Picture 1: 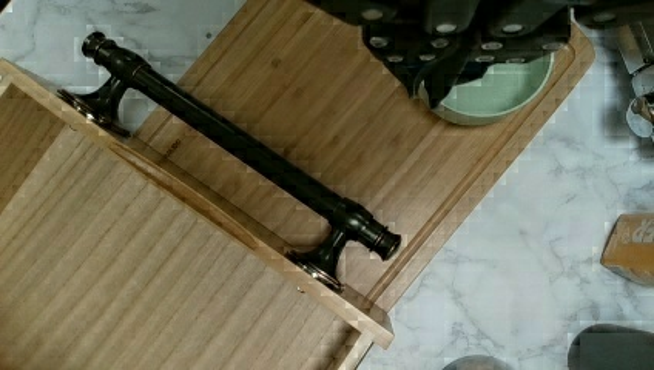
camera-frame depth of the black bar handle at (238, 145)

About 38.6 cm from the camera.

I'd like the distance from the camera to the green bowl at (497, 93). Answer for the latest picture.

43.7 cm from the camera.

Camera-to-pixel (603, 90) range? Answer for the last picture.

45.3 cm, roughly.

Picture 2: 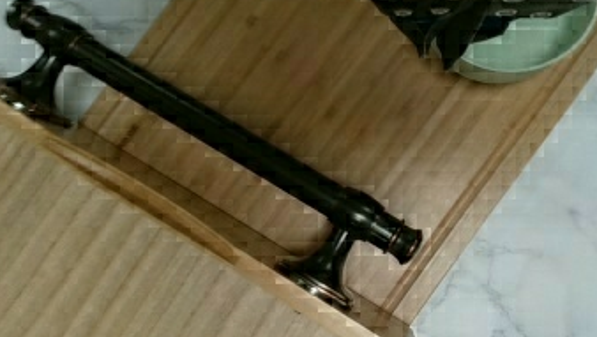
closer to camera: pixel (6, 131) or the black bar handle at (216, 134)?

The black bar handle at (216, 134), it seems.

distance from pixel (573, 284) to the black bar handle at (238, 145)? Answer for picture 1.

I get 32.7 cm.

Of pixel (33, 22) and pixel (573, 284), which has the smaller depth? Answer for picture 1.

Pretty sure it's pixel (573, 284).

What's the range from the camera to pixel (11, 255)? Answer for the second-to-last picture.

Estimated at 44.7 cm.

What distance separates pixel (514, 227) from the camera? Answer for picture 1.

Depth: 44.9 cm.

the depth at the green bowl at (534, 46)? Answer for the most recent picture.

Somewhere near 38.5 cm.

